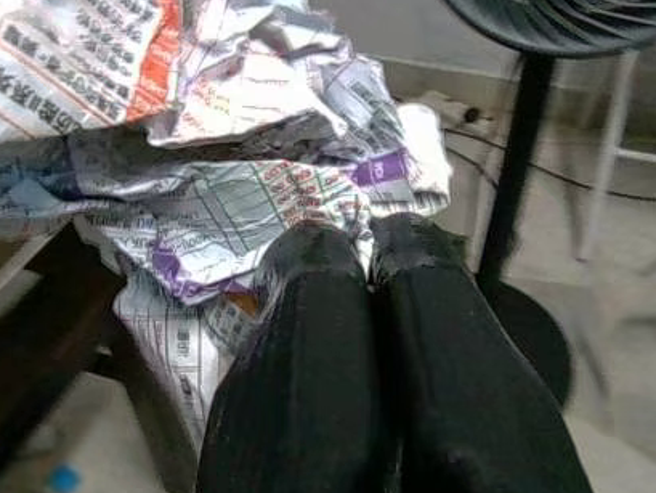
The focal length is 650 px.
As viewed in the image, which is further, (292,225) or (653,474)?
(653,474)

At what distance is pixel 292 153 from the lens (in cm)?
11.3

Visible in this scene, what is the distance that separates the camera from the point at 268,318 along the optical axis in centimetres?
7.3

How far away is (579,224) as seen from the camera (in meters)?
1.176

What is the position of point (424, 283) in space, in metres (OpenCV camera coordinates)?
(0.011, 0.004, 0.077)

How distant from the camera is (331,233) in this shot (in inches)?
3.64

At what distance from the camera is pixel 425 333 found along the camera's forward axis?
0.226ft

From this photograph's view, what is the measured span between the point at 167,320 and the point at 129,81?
1.56 inches

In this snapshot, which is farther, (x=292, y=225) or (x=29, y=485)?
(x=29, y=485)

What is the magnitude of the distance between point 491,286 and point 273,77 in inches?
30.71

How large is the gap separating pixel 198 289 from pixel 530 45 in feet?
1.512

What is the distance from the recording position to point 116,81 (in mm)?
92

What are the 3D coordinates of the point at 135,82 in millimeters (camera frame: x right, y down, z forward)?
(-29, -24, 94)

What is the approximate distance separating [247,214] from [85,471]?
888 millimetres

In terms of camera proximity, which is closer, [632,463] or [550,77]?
[550,77]

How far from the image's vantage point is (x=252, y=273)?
0.112 metres

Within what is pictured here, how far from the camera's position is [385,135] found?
0.384ft

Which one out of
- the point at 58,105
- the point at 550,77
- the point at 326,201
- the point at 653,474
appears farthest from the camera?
the point at 653,474

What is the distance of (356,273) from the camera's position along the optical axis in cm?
8.0

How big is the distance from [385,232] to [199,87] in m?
0.038

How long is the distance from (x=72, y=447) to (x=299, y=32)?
912mm

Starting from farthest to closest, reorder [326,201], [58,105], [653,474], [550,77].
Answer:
[653,474] → [550,77] → [326,201] → [58,105]

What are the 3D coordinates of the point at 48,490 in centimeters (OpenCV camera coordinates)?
(-36.7, 31.9, 86.7)
